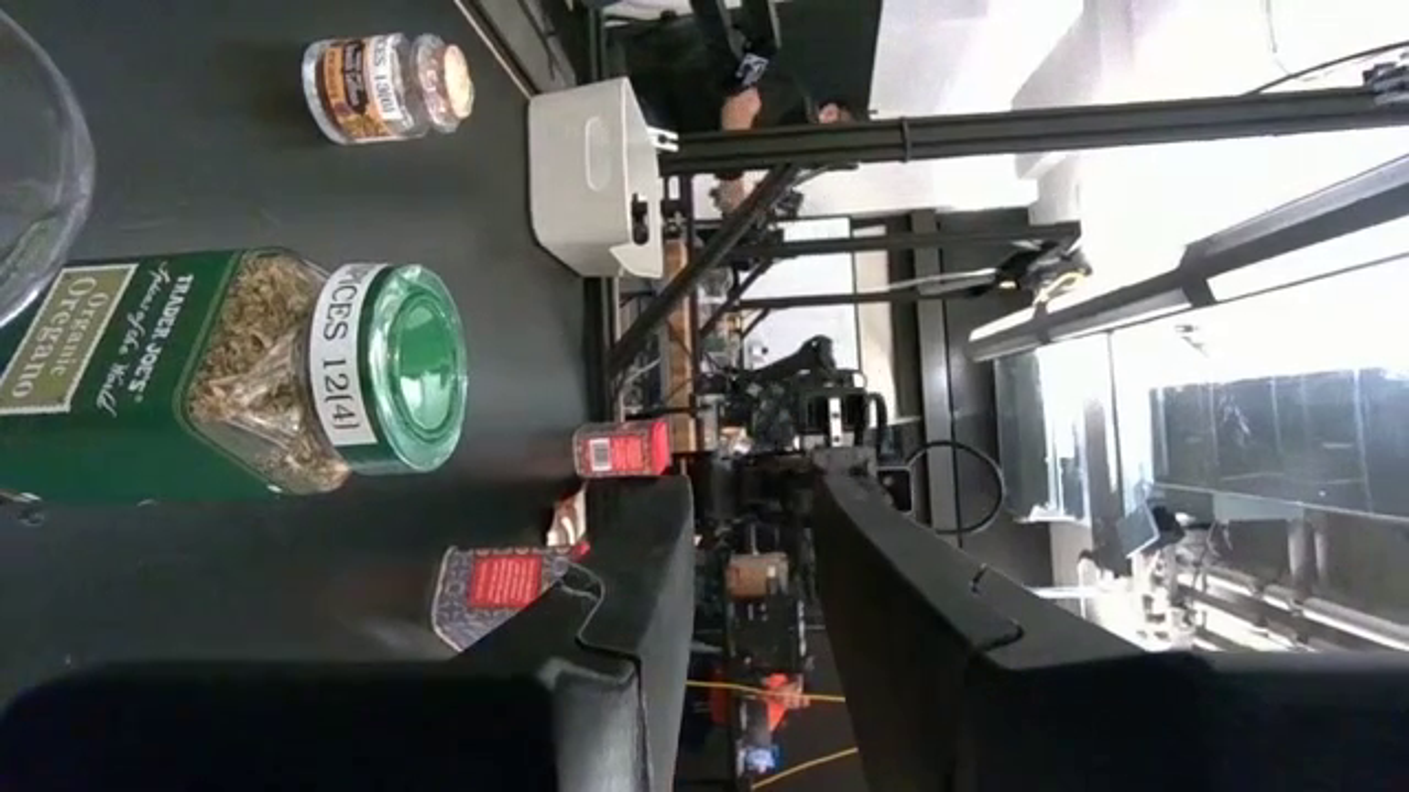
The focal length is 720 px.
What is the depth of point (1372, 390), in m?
2.18
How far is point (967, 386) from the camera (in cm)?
482.1
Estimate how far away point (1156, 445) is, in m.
3.22
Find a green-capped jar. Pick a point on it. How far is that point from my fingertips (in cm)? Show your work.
Where the fingertips would meet: pixel (767, 514), depth ≈ 10.9 cm
Green-capped jar: pixel (223, 375), depth ≈ 13.4 cm
Forward = object depth - fingertip depth = 13.4 - 10.9 = 2.5 cm
Right of the fingertips ≈ -10.0 cm
Down from the fingertips ≈ -2.2 cm
Straight-line distance = sqrt(forward^2 + right^2 + down^2) = sqrt(2.5^2 + (-10.0)^2 + (-2.2)^2) = 10.5 cm
